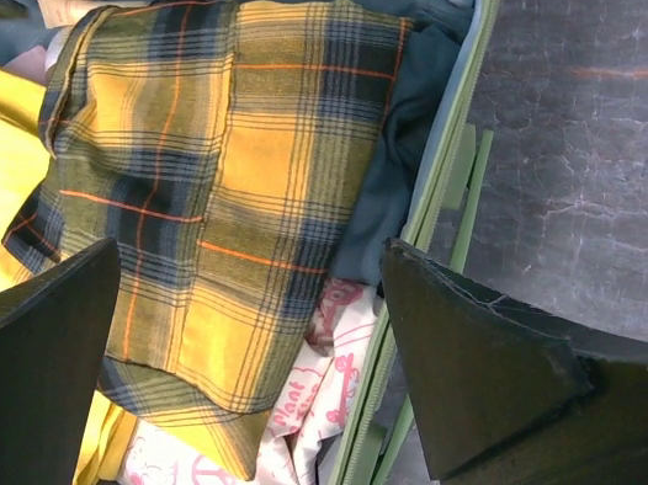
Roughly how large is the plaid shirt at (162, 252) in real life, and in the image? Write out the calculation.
True span ≈ 23.6 cm
Edges: (110, 397), (253, 3)
Span in pixels = √((253 − 110)² + (397 − 3)²) = 419 px
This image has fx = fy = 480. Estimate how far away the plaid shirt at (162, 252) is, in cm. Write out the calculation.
Depth = focal length × true span / span in pixels = 480 × 23.6 / 419 = 27.0 cm
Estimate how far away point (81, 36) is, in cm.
32.6
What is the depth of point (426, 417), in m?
0.112
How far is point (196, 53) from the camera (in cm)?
27.5
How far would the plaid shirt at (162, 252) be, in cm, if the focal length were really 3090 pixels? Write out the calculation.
Depth = focal length × true span / span in pixels = 3090 × 23.6 / 419 = 174.0 cm
